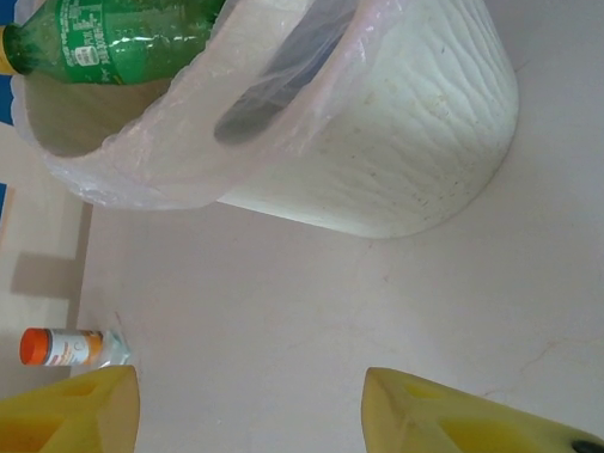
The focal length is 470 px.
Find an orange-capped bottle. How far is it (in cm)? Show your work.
Position in the image: (67, 346)
Edge pixels: (19, 346), (129, 350)
Apparent size = √((129 − 19)² + (350 − 346)²) = 110 px
Physical size ≈ 15.4 cm
Distance = focal length × physical size ÷ apparent size = 470 × 15.4 ÷ 110 = 65.8 cm
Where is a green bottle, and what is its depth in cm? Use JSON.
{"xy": [103, 36], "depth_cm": 26.9}
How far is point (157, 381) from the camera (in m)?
0.614
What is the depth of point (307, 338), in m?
0.467
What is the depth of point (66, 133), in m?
0.306
